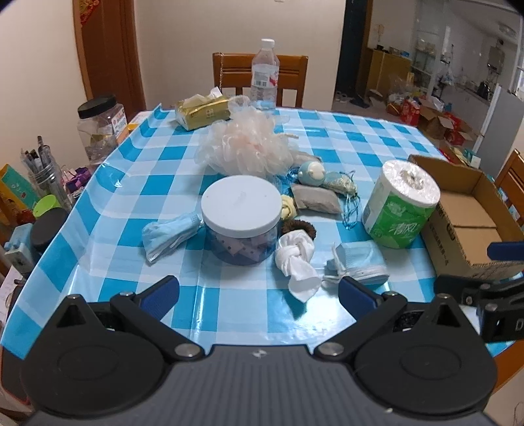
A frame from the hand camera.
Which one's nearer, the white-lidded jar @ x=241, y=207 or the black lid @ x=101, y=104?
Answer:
the white-lidded jar
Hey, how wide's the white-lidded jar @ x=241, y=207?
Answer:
8.7 centimetres
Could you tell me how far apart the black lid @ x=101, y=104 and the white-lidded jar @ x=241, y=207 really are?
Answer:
38.2 centimetres
